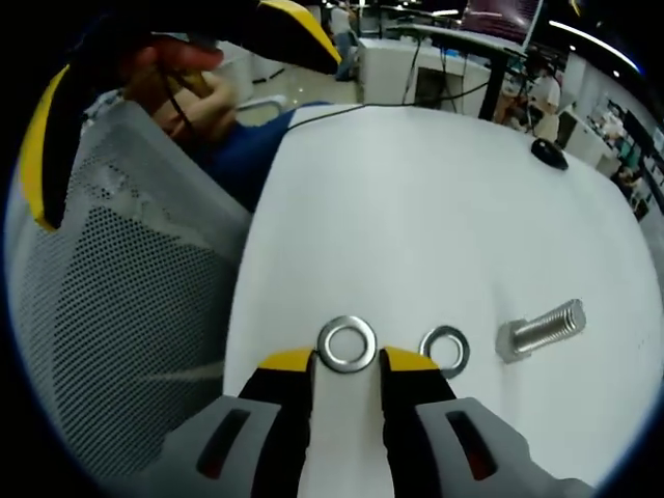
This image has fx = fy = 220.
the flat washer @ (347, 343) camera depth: 12.6 cm
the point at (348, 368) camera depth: 11.7 cm
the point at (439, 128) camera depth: 26.4 cm
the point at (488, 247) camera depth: 15.6 cm
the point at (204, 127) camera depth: 41.2 cm
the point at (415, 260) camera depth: 15.4 cm
